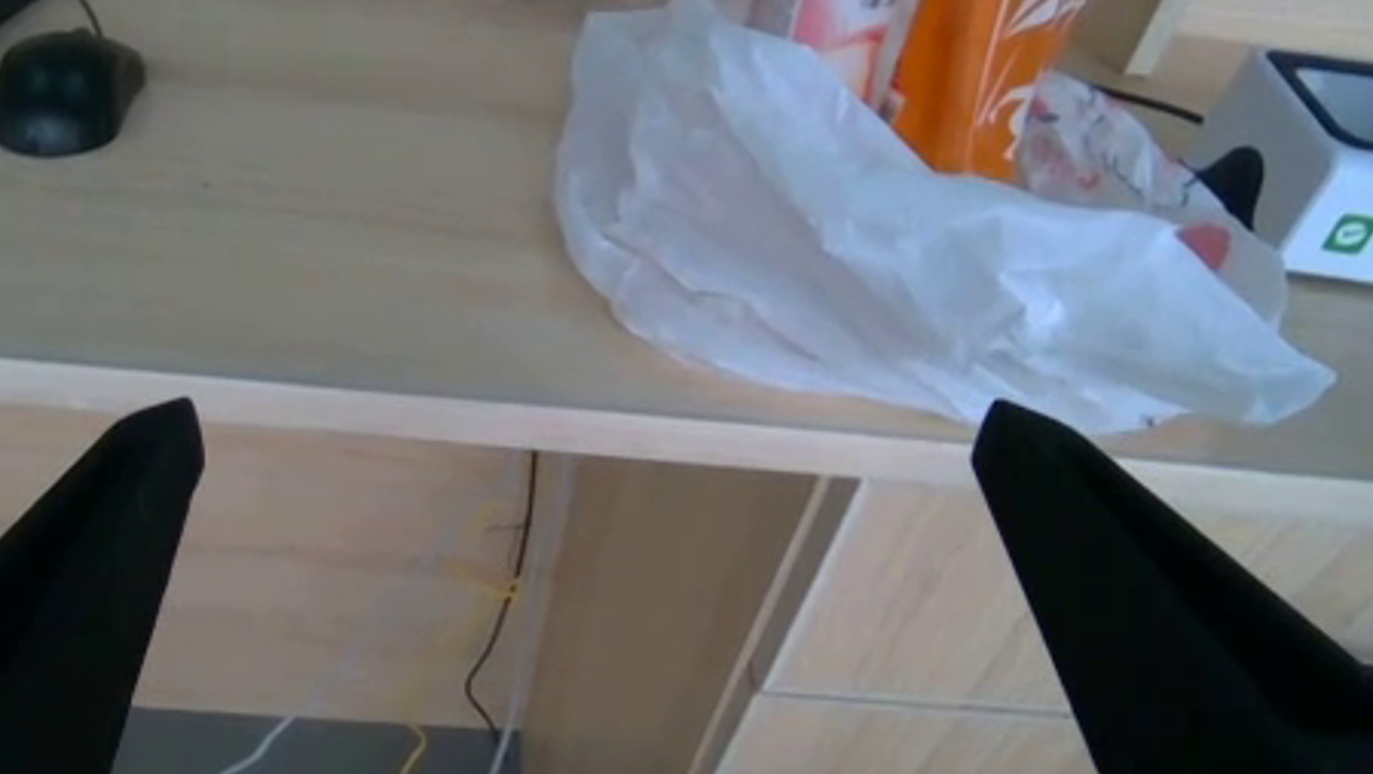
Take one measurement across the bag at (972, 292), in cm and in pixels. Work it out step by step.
Actual size ≈ 28.1 cm
Opposite edges: (567, 123), (1275, 420)
Size in pixels = √((1275 - 567)² + (420 - 123)²) = 768 px
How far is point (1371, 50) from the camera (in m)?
0.747
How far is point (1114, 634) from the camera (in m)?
0.105
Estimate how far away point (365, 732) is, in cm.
122.5
